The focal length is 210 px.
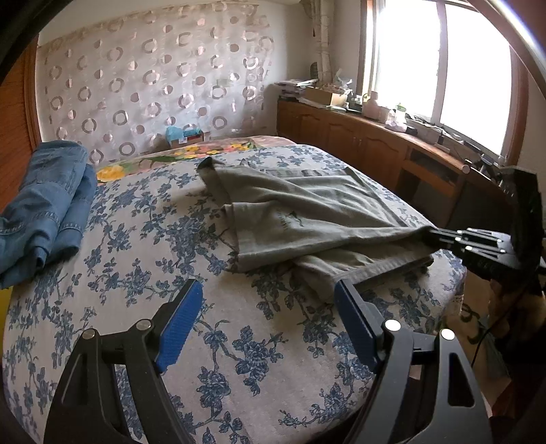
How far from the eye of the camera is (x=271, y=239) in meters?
0.217

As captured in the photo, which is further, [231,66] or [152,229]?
[231,66]

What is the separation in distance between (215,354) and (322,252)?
0.136m

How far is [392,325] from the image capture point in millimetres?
67

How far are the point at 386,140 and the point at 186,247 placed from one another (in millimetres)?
1338

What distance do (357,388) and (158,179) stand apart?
0.396 m

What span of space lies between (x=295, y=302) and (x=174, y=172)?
0.313m

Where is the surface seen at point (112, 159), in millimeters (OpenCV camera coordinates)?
(-1388, -634, 1443)

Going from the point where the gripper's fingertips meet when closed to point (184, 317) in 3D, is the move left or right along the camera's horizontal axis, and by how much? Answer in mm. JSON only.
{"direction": "left", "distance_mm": 38}

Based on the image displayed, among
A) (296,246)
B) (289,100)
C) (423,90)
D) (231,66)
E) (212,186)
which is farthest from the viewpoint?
(289,100)

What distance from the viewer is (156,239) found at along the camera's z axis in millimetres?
219

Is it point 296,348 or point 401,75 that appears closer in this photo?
point 296,348

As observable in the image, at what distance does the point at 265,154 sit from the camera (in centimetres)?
41.8

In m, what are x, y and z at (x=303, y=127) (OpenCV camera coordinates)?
(0.321, -0.912, 1.702)

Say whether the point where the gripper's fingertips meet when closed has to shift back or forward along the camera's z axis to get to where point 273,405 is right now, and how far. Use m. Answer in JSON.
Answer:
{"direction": "back", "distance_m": 0.026}

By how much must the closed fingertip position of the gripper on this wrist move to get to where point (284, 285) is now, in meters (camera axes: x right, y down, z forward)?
(0.015, 0.014, 0.054)

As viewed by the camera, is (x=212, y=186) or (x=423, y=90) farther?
(x=423, y=90)

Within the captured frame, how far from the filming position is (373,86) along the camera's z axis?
1.357 meters

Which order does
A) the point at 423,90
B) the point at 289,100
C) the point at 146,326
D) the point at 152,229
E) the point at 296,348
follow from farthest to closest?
the point at 289,100
the point at 423,90
the point at 152,229
the point at 296,348
the point at 146,326

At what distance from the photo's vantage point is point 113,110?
1.200 metres

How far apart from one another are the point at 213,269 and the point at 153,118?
1851mm

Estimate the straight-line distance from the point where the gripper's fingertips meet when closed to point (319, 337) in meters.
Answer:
0.065

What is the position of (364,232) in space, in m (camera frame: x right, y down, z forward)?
(0.106, 0.002, 0.215)

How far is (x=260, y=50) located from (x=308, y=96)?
2.178 feet

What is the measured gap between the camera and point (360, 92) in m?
1.408

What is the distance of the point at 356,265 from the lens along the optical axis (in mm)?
187

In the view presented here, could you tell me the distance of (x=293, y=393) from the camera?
0.112 meters
